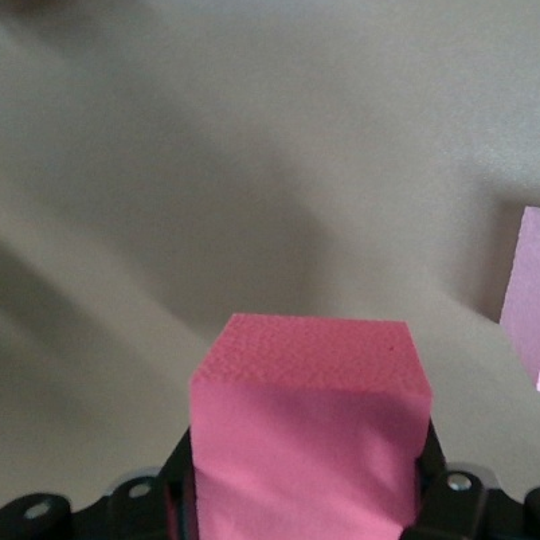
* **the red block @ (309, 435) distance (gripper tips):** 0.042 meters
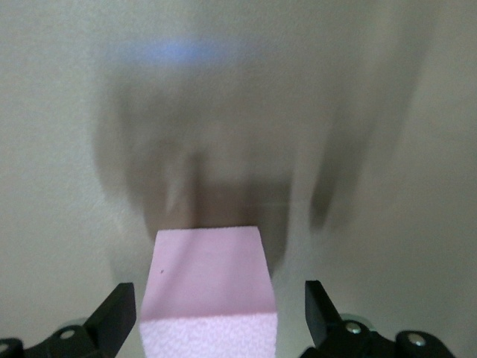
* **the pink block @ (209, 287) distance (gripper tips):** 0.039 meters
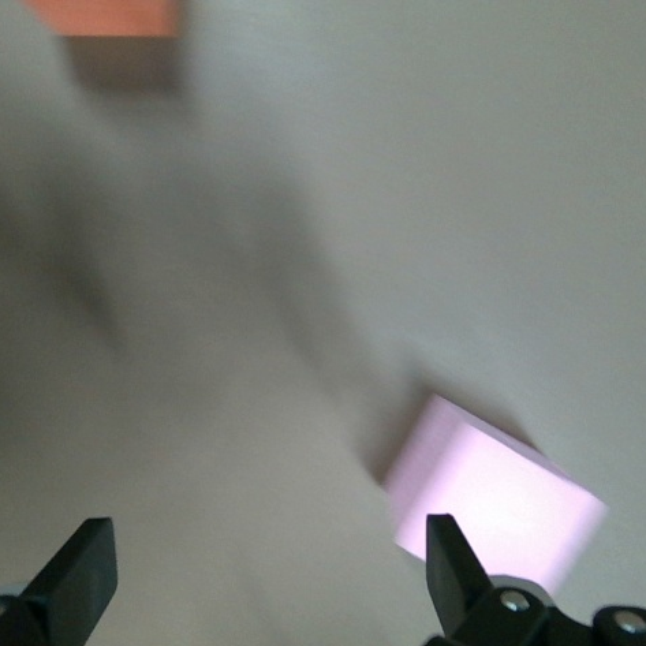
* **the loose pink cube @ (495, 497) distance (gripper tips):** 0.101 meters
